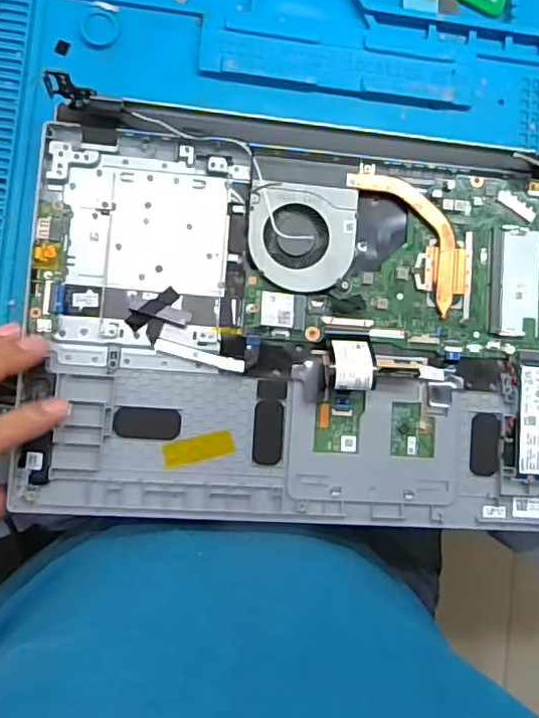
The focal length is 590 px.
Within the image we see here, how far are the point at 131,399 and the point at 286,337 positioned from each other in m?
0.10

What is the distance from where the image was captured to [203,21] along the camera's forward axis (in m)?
0.38

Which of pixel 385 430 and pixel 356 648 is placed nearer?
pixel 356 648

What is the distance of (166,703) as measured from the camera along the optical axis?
0.26 m

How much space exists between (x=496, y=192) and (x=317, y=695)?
0.32 m

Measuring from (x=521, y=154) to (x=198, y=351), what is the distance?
0.811 ft

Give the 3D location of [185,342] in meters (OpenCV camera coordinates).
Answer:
(-0.052, -0.011, 0.371)

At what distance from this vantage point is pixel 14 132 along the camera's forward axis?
374 mm

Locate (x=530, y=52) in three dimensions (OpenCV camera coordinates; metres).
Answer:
(0.188, -0.220, 0.408)

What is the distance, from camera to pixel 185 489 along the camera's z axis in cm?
37.2

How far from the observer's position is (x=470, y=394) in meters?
0.39

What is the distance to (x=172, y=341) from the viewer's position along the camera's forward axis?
0.37 meters

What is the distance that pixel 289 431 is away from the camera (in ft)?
1.24

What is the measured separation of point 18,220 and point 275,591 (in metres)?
0.27

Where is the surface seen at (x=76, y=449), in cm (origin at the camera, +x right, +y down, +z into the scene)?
(-11.7, 5.4, 36.5)

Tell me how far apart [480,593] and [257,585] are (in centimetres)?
106.9

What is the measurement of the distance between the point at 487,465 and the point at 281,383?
146 millimetres

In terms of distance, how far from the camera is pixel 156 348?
36.9 centimetres

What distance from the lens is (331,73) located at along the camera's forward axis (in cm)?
38.7

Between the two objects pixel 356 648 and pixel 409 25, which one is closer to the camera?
pixel 356 648
